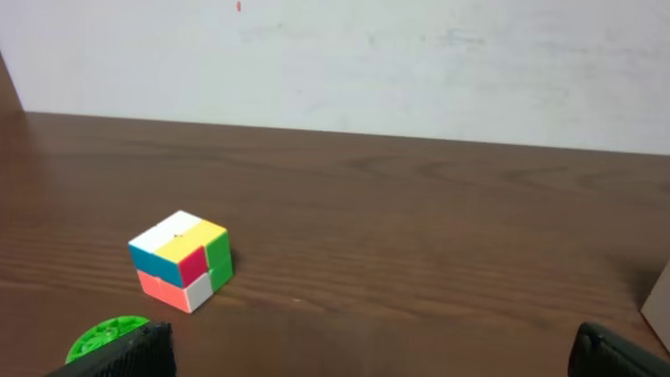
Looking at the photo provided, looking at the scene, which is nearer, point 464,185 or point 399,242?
point 399,242

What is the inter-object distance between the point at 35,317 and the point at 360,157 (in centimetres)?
36.9

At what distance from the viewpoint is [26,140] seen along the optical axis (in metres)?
0.58

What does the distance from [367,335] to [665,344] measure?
22.1 centimetres

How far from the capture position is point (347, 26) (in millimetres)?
537

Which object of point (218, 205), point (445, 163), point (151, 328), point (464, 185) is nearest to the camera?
point (151, 328)

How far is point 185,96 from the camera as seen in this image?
2.023 feet

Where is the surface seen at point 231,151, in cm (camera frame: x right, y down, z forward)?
(-13.5, -4.7, 55.9)

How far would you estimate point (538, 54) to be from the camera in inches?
20.62

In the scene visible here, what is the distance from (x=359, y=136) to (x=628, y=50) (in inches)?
14.54

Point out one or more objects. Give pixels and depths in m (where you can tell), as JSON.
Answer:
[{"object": "green disc", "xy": [105, 339]}, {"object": "colourful cube", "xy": [183, 260], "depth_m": 0.295}, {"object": "pale wall", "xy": [401, 44], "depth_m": 0.540}]

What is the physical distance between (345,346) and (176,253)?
0.14 meters

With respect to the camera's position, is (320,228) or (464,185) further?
(464,185)

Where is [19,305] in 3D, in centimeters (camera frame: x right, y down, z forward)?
(-23.5, 8.8, 32.5)

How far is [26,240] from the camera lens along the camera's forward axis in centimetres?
39.5

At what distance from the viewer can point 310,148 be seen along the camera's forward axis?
570 mm

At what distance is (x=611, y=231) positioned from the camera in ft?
1.35

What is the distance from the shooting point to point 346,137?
0.60 m
